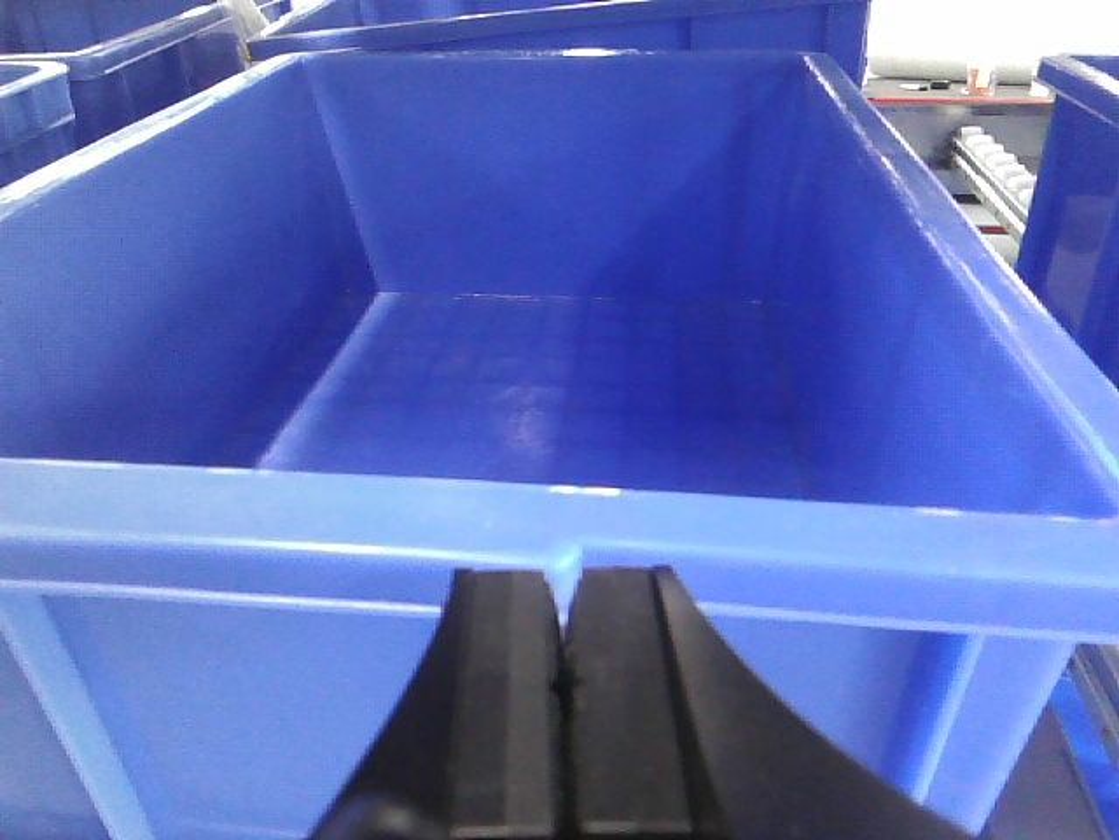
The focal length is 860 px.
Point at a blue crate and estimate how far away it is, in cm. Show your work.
Pixel: (829, 27)
Edge pixels: (256, 40), (864, 40)
Apparent span = 864 − 256 = 608 px
True span ≈ 46.5 cm
Distance = focal length × true span / apparent span = 860 × 46.5 / 608 = 65.8 cm
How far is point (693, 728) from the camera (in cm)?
7.7
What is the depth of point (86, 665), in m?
0.203
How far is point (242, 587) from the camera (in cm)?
16.7
